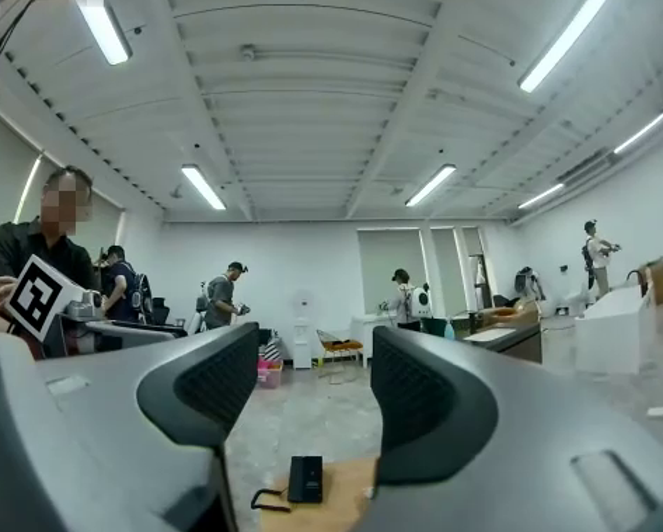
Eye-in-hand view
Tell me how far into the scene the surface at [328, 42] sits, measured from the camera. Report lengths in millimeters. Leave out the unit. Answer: 978
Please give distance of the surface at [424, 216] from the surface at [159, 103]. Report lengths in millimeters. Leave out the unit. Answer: 4688
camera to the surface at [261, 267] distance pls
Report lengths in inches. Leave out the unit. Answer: 148.2
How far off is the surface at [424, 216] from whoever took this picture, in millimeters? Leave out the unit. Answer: 4225
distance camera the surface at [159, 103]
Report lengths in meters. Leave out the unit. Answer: 1.191
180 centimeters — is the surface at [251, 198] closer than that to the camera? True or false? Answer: False
